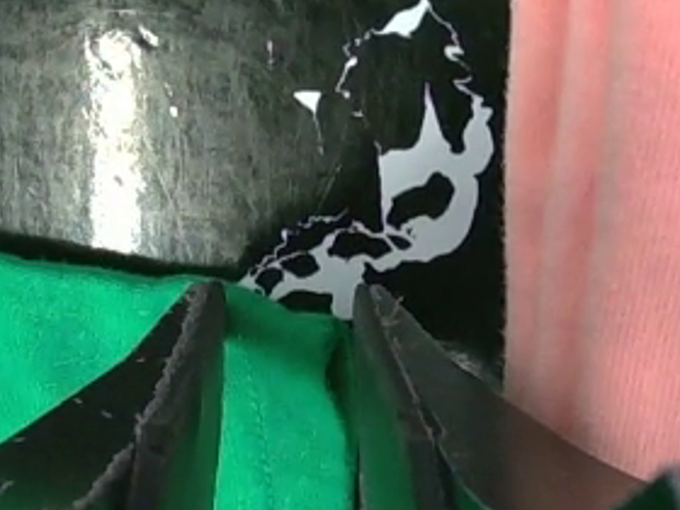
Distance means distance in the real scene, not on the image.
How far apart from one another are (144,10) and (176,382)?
67mm

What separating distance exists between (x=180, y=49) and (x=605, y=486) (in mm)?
95

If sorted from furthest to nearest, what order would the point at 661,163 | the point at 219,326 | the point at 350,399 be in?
the point at 350,399
the point at 219,326
the point at 661,163

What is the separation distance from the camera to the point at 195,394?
0.344ft

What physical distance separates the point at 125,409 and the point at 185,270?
0.216ft

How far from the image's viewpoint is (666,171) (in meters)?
0.09

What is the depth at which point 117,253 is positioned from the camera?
6.28 inches

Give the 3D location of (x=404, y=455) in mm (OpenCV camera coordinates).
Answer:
(5, 17, 84)

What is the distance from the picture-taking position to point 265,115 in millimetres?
146

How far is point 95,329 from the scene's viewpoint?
16.2 centimetres

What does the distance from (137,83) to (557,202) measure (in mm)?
72

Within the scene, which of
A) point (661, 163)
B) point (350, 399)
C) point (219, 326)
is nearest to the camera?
point (661, 163)

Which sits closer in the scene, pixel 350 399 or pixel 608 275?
pixel 608 275

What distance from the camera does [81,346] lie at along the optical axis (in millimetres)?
164

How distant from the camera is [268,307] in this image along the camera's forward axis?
0.16m

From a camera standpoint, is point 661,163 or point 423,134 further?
point 423,134

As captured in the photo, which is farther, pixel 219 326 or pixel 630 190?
pixel 219 326

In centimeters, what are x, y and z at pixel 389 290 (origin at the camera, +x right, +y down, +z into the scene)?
(0.8, 0.5, 15.2)

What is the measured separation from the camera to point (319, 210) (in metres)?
0.15

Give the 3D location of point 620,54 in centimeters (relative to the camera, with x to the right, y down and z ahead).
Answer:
(2.6, -1.9, 8.9)

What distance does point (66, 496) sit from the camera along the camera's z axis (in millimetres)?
70

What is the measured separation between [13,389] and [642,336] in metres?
0.12

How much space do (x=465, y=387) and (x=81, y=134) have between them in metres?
0.08
